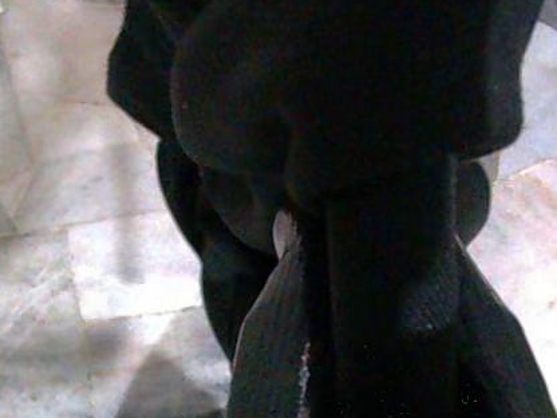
Depth reading at pixel [504, 312]?
Approximately 6.6 cm.
Distance of pixel [114, 264] from camera < 200 cm?
Yes.
Let me check the distance from pixel [114, 264] to pixel [38, 290].
Approximately 11.7 cm.
Can you tell how far pixel [550, 152] is from the camera?
Approximately 81.3 cm.
Based on this photo, what's the distance between pixel [335, 282] and pixel [550, 152]?
Approximately 86.6 cm.
Distance from camera to pixel [335, 282]: does it exceed 12 cm?
No.
Please compute the straight-line distance between pixel [504, 312] and pixel [20, 4].
Approximately 115.0 cm.
Say whether pixel [115, 170] sits closer to the lens than pixel [20, 4] does.
Yes.
